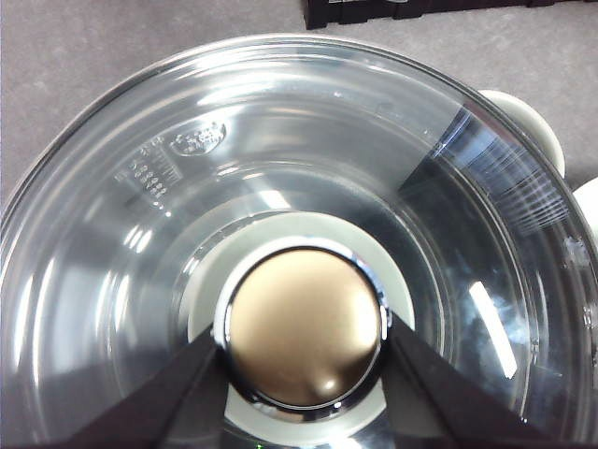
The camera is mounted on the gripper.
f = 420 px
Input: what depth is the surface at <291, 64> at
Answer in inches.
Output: 7.3
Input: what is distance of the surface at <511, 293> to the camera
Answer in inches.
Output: 7.5
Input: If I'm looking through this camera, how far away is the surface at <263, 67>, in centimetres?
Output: 18.5
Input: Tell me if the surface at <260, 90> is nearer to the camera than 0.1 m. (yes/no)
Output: no
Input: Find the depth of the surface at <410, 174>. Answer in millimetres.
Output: 204
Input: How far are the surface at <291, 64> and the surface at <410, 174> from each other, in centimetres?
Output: 7.5
